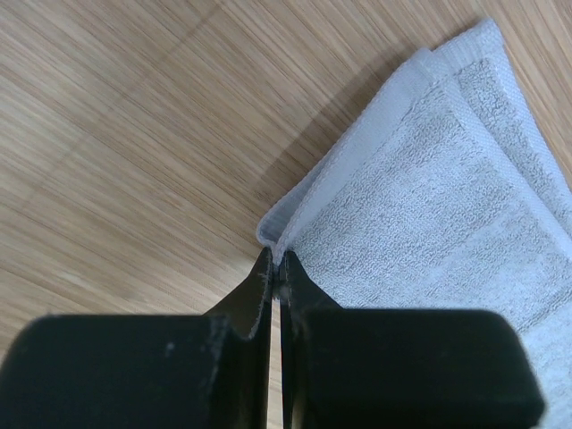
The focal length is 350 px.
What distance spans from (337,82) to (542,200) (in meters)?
0.113

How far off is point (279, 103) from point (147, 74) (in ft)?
0.149

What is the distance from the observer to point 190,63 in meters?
0.117

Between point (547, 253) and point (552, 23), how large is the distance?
105mm

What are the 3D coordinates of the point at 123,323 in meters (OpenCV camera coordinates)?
(-0.016, 0.010, 0.033)

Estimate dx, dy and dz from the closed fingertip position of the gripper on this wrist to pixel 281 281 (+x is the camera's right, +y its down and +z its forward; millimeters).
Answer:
(2, 2, -42)

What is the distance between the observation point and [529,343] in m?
0.202

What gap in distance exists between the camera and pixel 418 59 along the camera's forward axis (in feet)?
0.423

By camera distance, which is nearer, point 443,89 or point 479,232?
point 443,89

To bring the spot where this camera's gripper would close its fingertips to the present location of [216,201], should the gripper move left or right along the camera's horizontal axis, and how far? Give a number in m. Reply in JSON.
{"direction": "left", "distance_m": 0.024}

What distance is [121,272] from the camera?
140mm

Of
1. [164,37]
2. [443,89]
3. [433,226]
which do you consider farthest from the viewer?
[433,226]

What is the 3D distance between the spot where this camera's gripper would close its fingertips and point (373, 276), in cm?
4.5

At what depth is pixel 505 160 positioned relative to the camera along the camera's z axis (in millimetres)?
150

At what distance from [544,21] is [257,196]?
134 millimetres

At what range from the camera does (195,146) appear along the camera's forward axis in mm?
128

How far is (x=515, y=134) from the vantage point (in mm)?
146

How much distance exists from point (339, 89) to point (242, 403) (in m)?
0.113

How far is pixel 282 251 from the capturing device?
0.472 ft

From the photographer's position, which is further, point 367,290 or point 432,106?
point 367,290

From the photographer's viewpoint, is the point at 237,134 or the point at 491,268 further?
the point at 491,268

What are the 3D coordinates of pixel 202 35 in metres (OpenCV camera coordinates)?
(-0.028, -0.060, 0.115)

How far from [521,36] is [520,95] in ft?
0.075

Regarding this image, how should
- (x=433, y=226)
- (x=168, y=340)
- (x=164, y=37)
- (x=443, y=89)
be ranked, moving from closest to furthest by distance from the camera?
(x=168, y=340), (x=164, y=37), (x=443, y=89), (x=433, y=226)

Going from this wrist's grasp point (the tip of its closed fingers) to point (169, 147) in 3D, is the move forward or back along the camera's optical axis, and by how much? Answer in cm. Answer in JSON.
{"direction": "back", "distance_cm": 2.3}

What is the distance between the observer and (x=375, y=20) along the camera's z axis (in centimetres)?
12.4

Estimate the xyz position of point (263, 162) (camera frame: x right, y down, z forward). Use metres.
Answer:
(-0.009, -0.021, 0.136)
